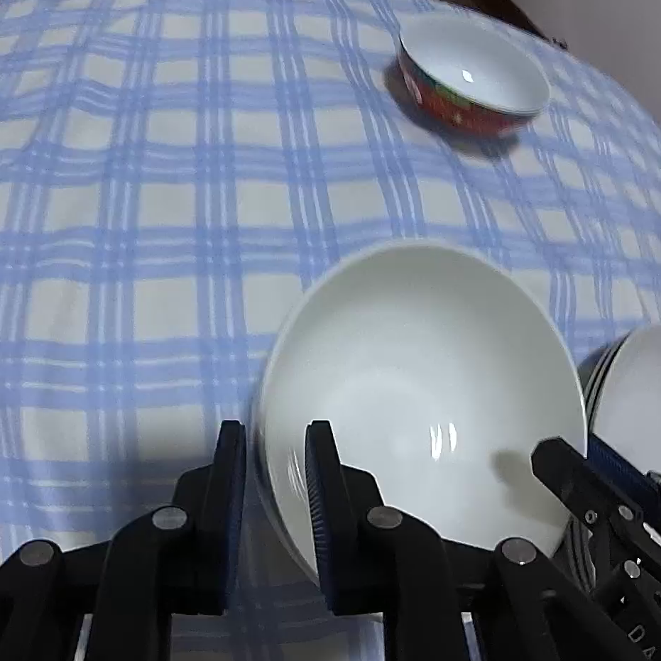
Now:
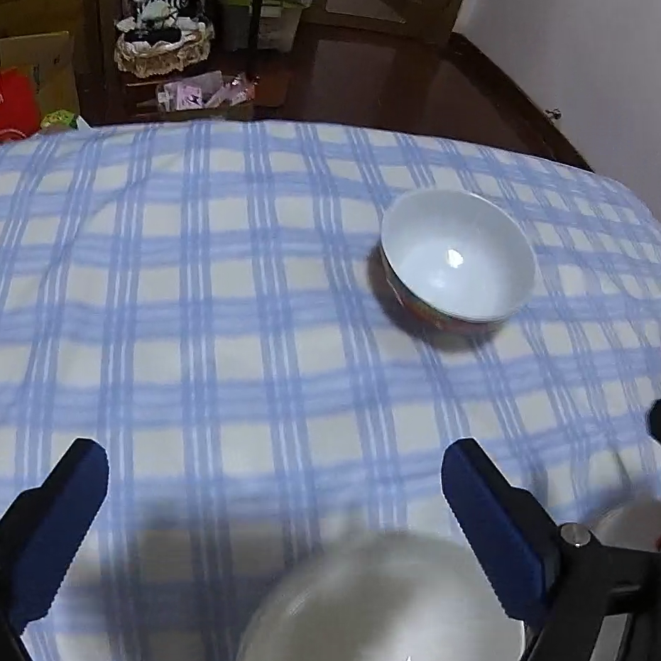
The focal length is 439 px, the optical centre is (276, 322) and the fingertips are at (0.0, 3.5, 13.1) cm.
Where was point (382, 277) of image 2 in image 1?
[399, 82]
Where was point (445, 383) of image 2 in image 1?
[466, 175]
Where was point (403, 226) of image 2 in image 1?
[422, 43]
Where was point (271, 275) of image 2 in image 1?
[290, 67]
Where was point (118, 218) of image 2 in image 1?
[138, 23]
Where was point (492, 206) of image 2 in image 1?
[507, 42]
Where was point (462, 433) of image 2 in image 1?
[487, 219]
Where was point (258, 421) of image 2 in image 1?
[277, 180]
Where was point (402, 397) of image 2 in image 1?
[425, 172]
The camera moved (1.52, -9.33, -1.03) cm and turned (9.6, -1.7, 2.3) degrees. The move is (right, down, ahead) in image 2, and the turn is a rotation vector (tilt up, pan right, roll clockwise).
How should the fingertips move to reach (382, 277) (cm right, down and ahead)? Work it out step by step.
Match in image 1: (399, 82)
Lens distortion: too large to triangulate
Depth by eye ~ 30.5 cm
Right of the camera ~ 7.5 cm
Down from the camera ~ -3.2 cm
From the fingertips = (right, down, depth) - fingertips = (7.5, -3.2, 30.5) - (0.0, 3.5, 13.1) = (7.5, -6.7, 17.4) cm
If I closed now, would that point be between the fingertips? no
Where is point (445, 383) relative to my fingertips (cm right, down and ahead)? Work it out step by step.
Match in image 1: (466, 175)
Lens distortion: too large to triangulate
Depth by eye ~ 26.3 cm
Right of the camera ~ 10.8 cm
Down from the camera ~ 3.9 cm
From the fingertips = (right, down, depth) - fingertips = (10.8, 3.9, 26.3) - (0.0, 3.5, 13.1) = (10.8, 0.4, 13.2) cm
If I closed now, would that point be between the fingertips? no
